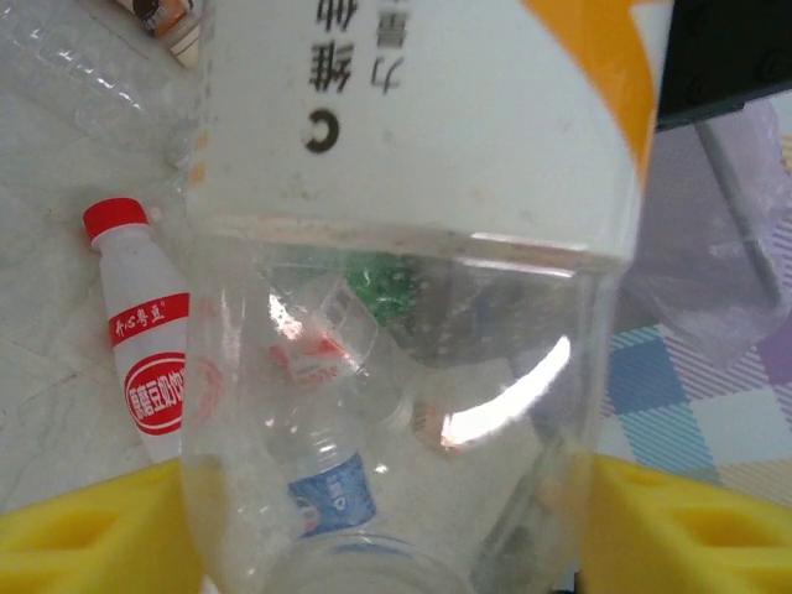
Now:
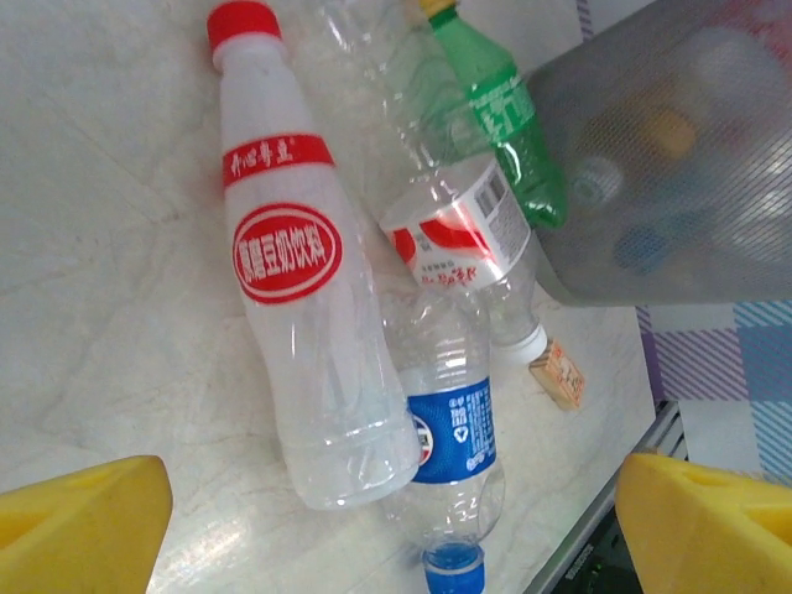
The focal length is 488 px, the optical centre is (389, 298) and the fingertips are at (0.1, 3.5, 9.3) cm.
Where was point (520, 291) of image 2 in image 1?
[381, 374]
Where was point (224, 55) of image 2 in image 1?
[100, 241]
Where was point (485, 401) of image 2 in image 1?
[356, 472]
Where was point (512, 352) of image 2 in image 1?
[387, 424]
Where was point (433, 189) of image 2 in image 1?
[292, 314]
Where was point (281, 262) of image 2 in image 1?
[165, 400]
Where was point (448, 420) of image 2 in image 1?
[327, 494]
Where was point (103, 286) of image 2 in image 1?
[13, 448]
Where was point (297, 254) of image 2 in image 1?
[177, 391]
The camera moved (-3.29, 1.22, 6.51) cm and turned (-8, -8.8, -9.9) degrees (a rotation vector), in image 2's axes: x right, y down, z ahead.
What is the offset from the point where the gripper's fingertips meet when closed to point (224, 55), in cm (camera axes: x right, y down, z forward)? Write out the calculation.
Match in image 1: (100, 241)
Lens distortion: small
Corrected for the turn = (100, 241) rotated by (8, 8.8, 9.9) degrees = (205, 136)
Shift in y = 136 - 55 = 81 px
Pixels from centre = 136 - 298 = -162 px
Depth = (focal length * move down - pixels from centre * move ahead) / shift = (488 * 1.22 - (-162) * 6.51) / 81 = (595.36 - (-1054.62)) / 81 = 1649.98 / 81 = 20.4 cm
Right of the camera: about -7.0 cm
Down from the camera: about -10.3 cm
Offset = (right, down, depth) - fingertips = (-7.0, -10.3, 20.4) - (0.1, 3.5, 9.3) = (-7.1, -13.8, 11.1) cm
Would the fingertips close on that exact spot? no
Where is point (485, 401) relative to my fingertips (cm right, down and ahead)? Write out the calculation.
Match in image 1: (356, 472)
Lens distortion: small
Corrected for the turn = (356, 472) rotated by (8, 8.8, 9.9) degrees = (408, 397)
Shift in x = 408 - 485 = -77 px
Pixels from centre = 408 - 389 = 19 px
Depth = (focal length * move right - pixels from centre * move ahead) / shift = (488 * (-3.29) - 19 * 6.51) / (-77) = (-1605.52 - 123.69) / (-77) = -1729.21 / (-77) = 22.5 cm
Right of the camera = (x - centre x) * depth / focal length = (485 - 389) * 22.5 / 488 = 4.4 cm
Down from the camera = (y - centre y) * depth / focal length = (401 - 298) * 22.5 / 488 = 4.7 cm
Offset = (right, down, depth) - fingertips = (4.4, 4.7, 22.5) - (0.1, 3.5, 9.3) = (4.3, 1.2, 13.2) cm
Would the fingertips close on that exact spot? no
